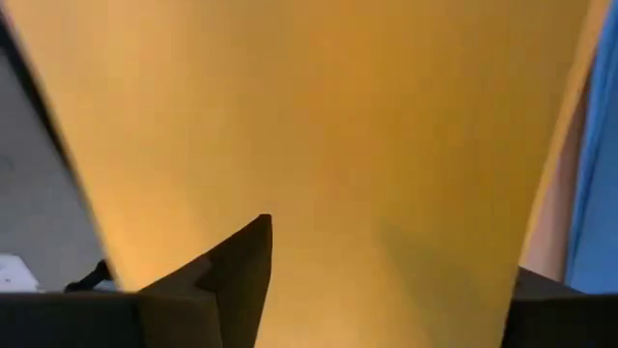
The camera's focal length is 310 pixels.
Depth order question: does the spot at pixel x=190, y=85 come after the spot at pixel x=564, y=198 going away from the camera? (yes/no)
yes

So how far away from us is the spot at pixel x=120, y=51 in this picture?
~0.148 m

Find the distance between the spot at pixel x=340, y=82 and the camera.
~0.119 m

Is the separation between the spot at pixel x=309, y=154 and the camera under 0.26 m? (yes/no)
yes

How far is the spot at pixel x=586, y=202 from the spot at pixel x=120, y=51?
~0.203 m

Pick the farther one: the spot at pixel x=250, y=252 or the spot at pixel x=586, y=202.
the spot at pixel x=586, y=202

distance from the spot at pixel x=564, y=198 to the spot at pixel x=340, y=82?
~0.091 m

